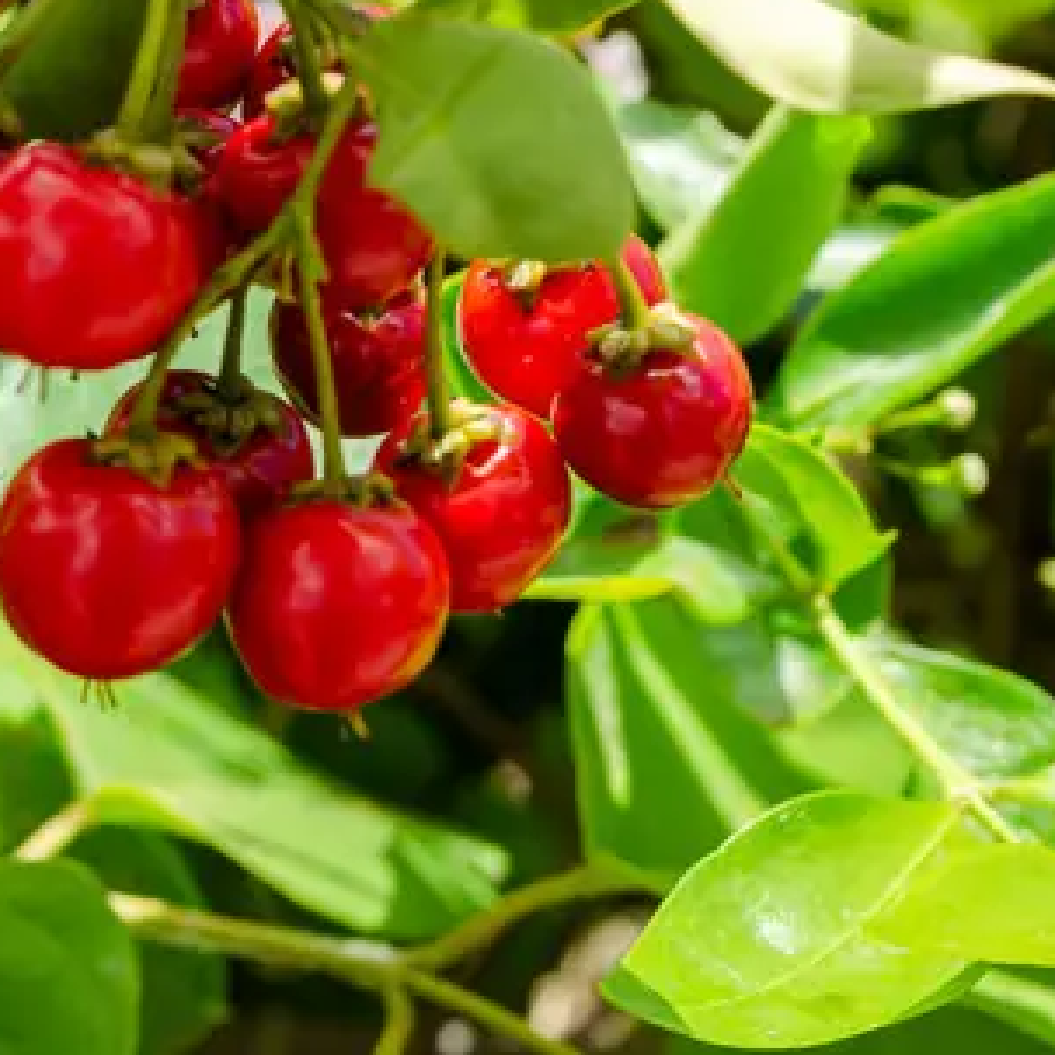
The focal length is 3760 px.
The Euclidean distance from the green leaf @ (806,36) to the cluster of red cherries @ (154,266) measures 42 mm.
